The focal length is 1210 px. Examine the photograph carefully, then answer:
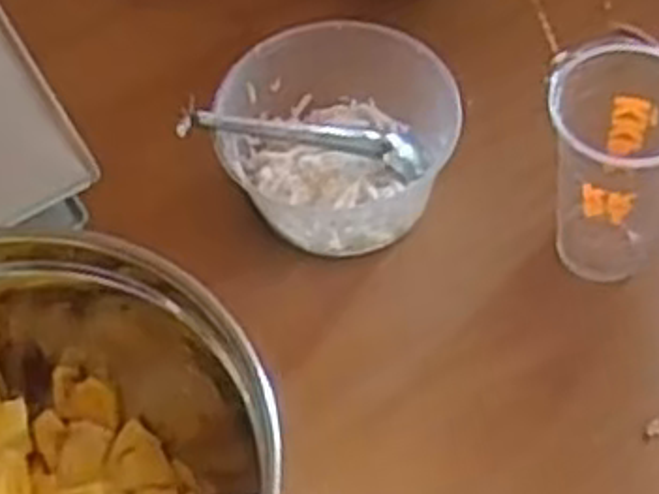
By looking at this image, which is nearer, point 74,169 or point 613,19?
point 74,169

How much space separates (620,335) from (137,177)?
0.356 metres

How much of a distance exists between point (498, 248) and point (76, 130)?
31.6 centimetres

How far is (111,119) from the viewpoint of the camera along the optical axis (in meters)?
0.876

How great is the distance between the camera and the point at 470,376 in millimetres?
808

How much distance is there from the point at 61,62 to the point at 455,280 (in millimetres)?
332

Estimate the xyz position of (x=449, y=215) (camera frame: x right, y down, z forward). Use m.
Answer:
(0.088, -0.023, 0.887)

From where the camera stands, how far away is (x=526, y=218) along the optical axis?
88.2cm

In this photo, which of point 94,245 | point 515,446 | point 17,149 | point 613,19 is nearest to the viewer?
point 94,245

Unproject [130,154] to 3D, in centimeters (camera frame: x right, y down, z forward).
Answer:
(-14.3, -6.6, 87.0)

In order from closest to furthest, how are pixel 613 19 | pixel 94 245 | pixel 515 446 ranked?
pixel 94 245, pixel 515 446, pixel 613 19

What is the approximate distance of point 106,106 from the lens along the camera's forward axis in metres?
0.879

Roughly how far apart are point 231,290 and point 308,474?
0.144m

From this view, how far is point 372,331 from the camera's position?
0.833m

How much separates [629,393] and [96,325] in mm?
372

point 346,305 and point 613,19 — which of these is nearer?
point 346,305

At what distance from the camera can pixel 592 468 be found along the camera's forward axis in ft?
2.528

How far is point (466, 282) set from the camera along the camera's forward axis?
33.61 inches

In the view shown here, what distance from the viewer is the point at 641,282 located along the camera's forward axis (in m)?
0.850

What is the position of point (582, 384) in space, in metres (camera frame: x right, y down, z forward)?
(0.168, 0.091, 0.805)

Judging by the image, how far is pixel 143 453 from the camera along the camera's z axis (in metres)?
0.752

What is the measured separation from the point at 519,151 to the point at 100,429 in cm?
37.8
